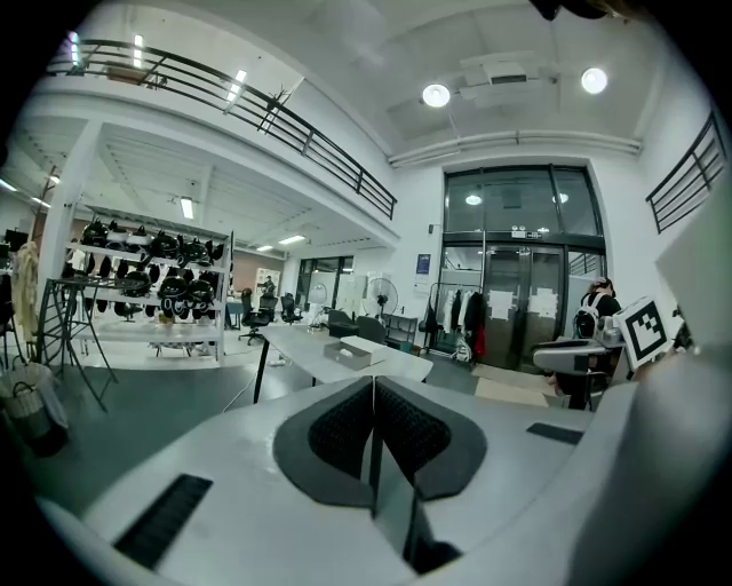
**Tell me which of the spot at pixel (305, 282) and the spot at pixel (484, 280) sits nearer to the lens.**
The spot at pixel (484, 280)

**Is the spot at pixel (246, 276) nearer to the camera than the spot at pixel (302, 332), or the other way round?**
The spot at pixel (302, 332)

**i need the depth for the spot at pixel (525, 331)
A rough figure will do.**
~8 ft

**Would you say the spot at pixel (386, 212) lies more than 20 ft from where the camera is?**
No

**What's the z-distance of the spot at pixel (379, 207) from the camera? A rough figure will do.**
~12 ft

